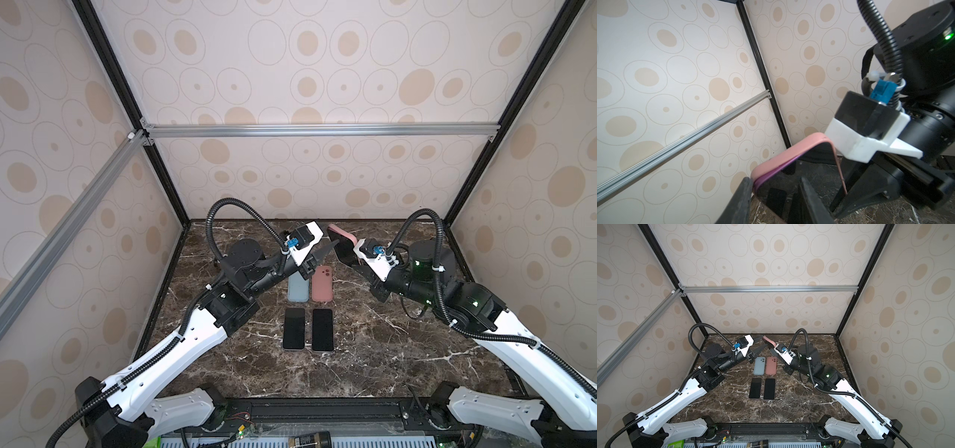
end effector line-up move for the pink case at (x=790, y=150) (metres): 0.01 right and 0.02 up
